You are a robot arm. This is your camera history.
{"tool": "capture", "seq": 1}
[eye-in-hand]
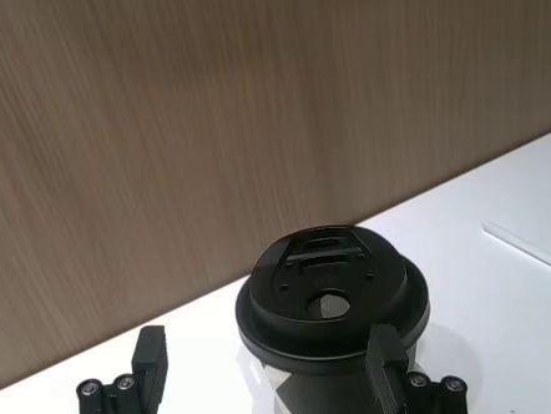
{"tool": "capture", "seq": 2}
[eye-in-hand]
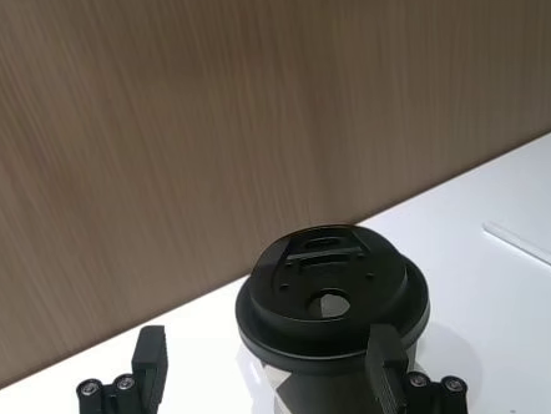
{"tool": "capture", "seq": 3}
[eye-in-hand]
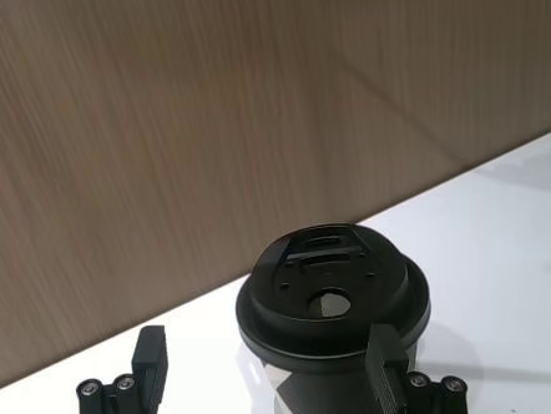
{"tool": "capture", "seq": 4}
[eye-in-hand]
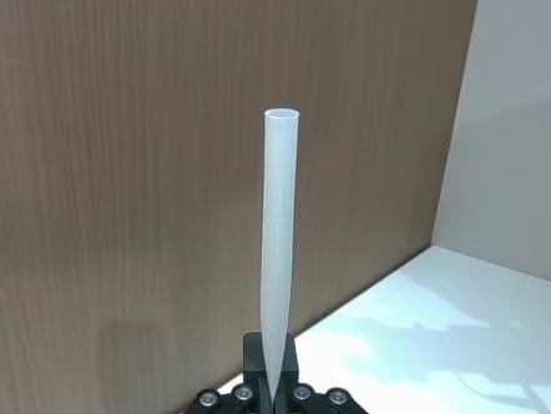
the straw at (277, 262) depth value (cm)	14.5
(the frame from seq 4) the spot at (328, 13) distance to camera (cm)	43.8
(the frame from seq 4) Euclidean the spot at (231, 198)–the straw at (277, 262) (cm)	26.3
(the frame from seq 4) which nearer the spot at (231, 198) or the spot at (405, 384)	spot at (231, 198)
